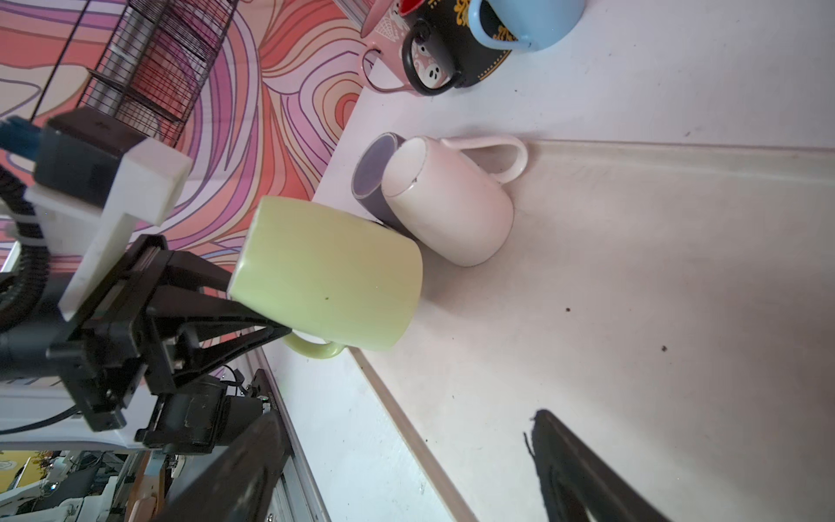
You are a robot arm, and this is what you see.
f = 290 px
Q: So, the white mug seen at (448, 200) or the green mug seen at (328, 274), which would you say is closer to the gripper's fingertips?
A: The green mug.
Q: On the image's horizontal axis, does the green mug seen at (328, 274) fall left or right of the light blue mug seen at (537, 20)?
A: Left.
Q: As seen in the frame, should the white mug seen at (448, 200) be carried up or down to reach the light blue mug seen at (537, 20)?
A: Up.
Q: Would you say the green mug seen at (328, 274) is closer to the viewer than the light blue mug seen at (537, 20), or farther from the viewer?
A: Closer.
